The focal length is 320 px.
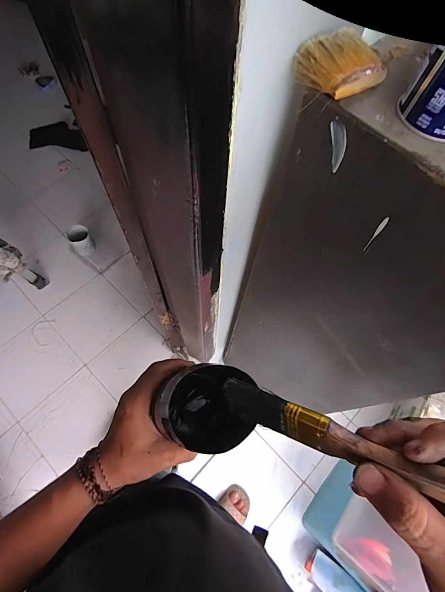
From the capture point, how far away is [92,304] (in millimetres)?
1356

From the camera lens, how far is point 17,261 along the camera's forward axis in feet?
3.915

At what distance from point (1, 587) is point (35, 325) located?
1.202 meters

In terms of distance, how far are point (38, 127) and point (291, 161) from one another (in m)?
1.960

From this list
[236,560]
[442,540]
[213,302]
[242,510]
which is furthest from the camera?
[242,510]

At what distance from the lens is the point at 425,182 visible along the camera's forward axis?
267mm

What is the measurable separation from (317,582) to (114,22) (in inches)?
55.60

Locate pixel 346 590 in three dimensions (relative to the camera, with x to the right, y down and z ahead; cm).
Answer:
(36.2, 85.8, 92.3)

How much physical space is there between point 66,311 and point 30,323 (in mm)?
142

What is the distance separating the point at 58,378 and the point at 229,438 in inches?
46.15

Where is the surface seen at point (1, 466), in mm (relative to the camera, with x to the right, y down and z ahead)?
(-776, 600, 1111)

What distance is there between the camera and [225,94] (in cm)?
26.3

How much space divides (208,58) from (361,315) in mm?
352

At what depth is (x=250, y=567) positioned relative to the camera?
0.313 metres

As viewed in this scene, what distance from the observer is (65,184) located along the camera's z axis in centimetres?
158.3

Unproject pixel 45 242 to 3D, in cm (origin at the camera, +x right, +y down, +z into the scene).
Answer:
(-81.8, -24.6, 146.5)

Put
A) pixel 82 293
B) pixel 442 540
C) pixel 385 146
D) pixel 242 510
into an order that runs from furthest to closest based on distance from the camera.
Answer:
pixel 82 293
pixel 242 510
pixel 385 146
pixel 442 540

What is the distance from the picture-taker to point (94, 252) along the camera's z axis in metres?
1.402

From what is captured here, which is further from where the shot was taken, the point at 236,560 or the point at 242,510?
the point at 242,510

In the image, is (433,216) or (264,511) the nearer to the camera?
(433,216)

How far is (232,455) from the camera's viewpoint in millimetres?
1185

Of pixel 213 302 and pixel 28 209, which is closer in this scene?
pixel 213 302

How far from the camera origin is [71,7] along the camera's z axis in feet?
0.893
